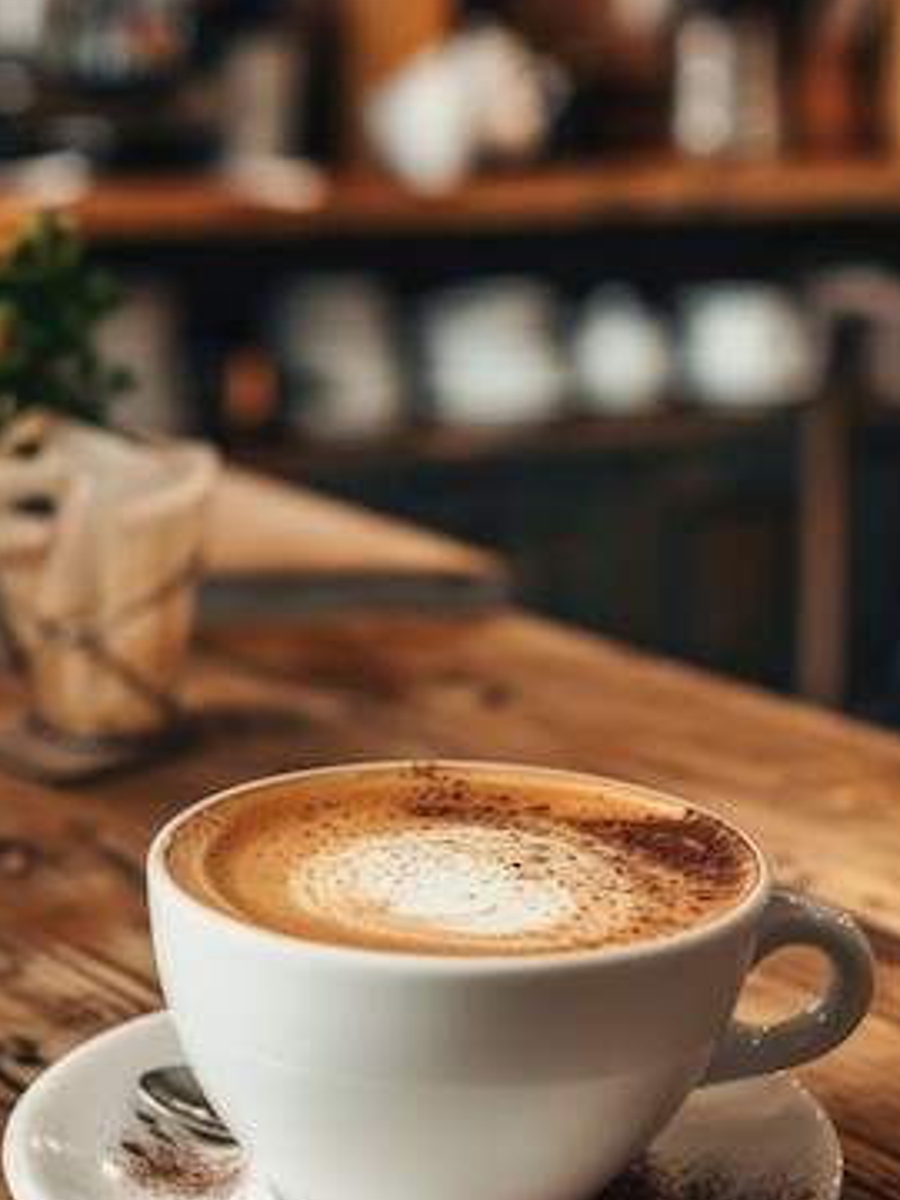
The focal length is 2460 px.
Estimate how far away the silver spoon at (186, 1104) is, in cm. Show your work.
Opposite edges: (170, 1064), (224, 1147)
True span across the line of sight ≈ 2.8 cm
Span in the image = √((224 - 170)² + (1147 - 1064)²) = 99 px
Distance = focal length × true span / span in the image = 2460 × 2.8 / 99 = 69.6 cm
